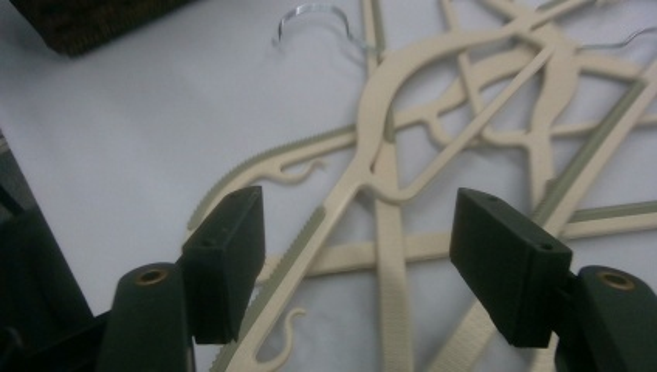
farther target (pixel (34, 165), pixel (584, 293)) = Pixel (34, 165).
pixel (645, 216) z-depth = 16 cm.
depth reading for pixel (385, 323) = 14 cm.
